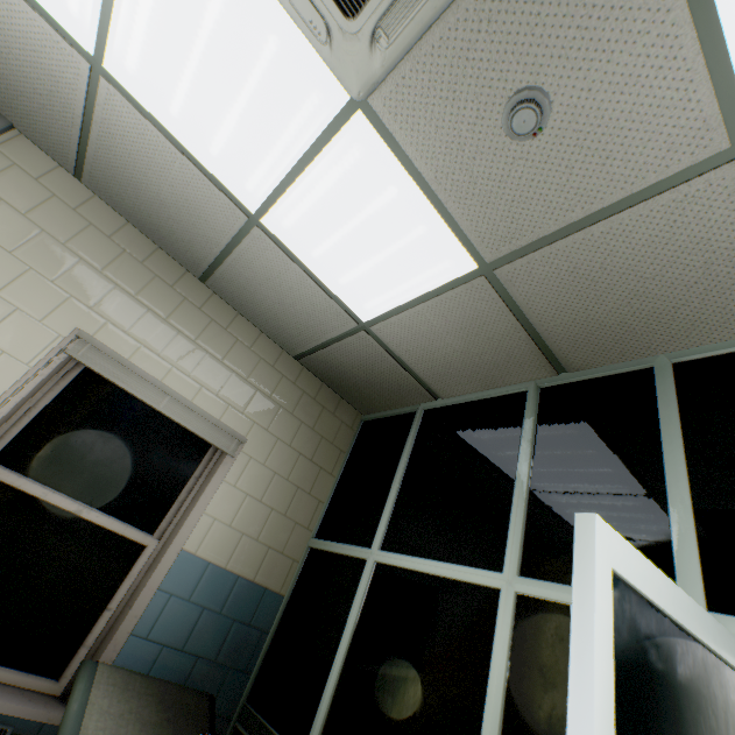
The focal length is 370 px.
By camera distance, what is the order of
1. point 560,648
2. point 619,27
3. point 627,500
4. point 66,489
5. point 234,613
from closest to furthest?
point 619,27
point 560,648
point 627,500
point 66,489
point 234,613

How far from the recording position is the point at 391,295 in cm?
238

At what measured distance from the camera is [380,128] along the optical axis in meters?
1.65

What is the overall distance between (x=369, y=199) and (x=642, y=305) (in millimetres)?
1462

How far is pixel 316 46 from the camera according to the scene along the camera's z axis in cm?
144

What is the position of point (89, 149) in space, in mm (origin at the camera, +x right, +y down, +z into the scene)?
(-1743, -1365, 2329)

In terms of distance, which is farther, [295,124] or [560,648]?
[295,124]

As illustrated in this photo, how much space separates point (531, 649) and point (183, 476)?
242 cm

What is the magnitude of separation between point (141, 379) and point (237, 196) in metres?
1.37

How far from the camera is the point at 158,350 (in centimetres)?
270

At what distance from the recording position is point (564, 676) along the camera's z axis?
4.89 feet

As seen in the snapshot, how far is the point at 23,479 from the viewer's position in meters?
2.16

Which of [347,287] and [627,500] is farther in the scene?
[347,287]

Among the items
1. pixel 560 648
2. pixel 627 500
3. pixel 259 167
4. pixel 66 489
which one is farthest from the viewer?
pixel 66 489

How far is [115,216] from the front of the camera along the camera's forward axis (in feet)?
8.89

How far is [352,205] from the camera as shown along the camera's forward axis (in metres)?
1.98

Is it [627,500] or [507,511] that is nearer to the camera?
[627,500]

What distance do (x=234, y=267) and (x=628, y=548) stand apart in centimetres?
268

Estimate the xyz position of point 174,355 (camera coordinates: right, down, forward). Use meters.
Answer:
(-1.43, -0.09, 2.76)

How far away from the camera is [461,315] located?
2305 millimetres

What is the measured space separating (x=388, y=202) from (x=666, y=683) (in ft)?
6.50

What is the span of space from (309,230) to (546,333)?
60.2 inches

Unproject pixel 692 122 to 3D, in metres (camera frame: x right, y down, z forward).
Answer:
(1.11, -0.84, 1.28)
